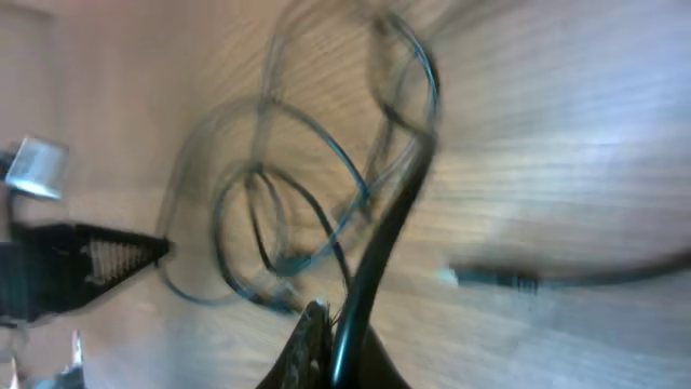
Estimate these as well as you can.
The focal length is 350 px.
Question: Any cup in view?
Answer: no

